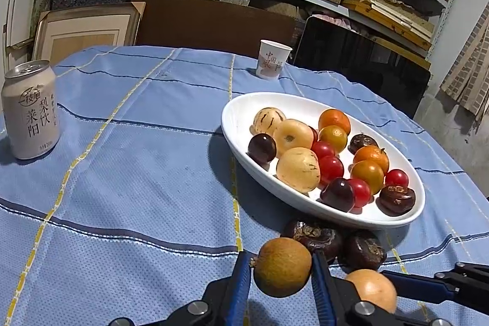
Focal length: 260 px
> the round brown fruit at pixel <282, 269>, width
about 2.6 cm
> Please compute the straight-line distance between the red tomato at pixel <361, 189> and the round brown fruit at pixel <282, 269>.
about 15.8 cm
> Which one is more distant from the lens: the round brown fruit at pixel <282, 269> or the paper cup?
the paper cup
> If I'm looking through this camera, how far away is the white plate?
about 29.2 cm
